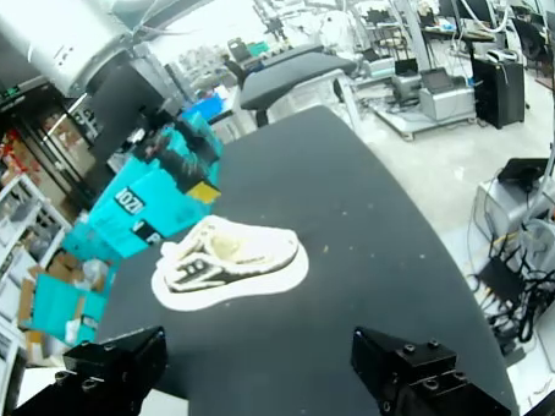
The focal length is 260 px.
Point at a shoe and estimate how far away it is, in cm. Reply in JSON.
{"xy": [199, 268], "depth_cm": 32.3}
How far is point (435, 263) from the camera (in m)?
0.261
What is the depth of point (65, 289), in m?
1.304
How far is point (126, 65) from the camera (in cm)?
17.6
